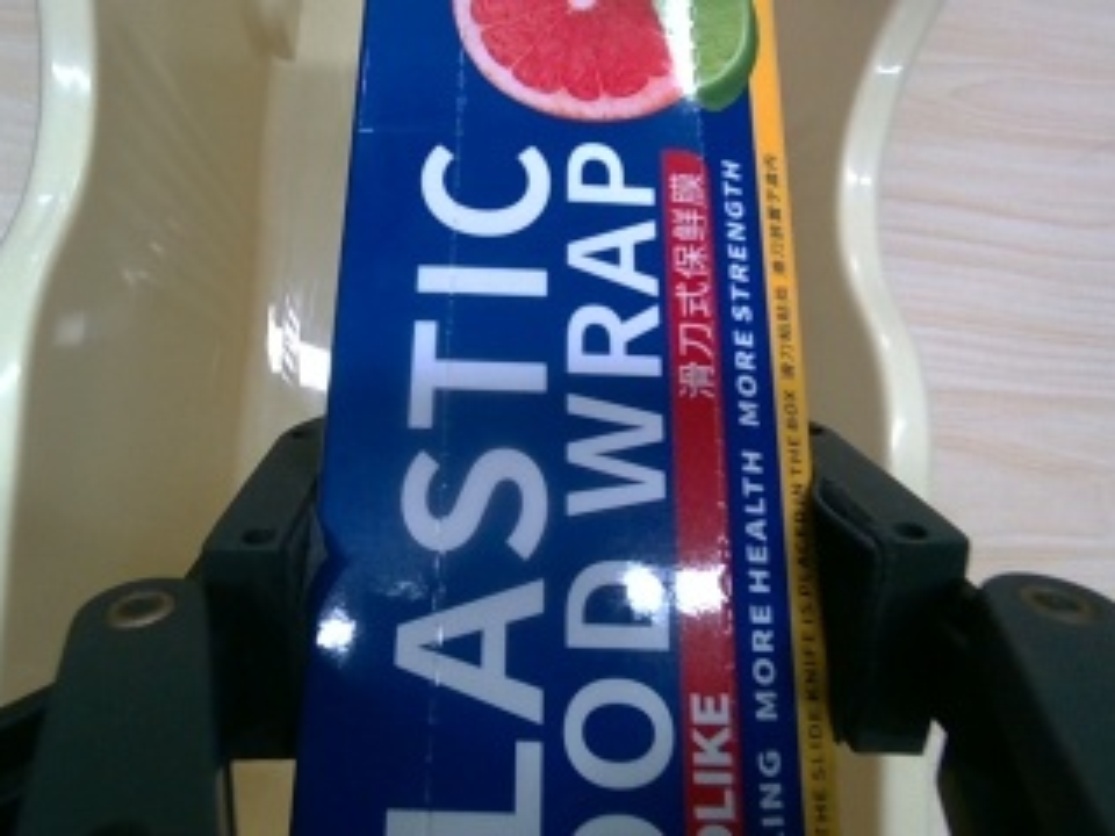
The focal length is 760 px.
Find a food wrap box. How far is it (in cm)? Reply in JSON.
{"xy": [566, 674], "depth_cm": 7.7}
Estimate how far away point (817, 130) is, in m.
0.17
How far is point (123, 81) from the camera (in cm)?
15.3
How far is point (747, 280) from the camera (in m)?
0.09
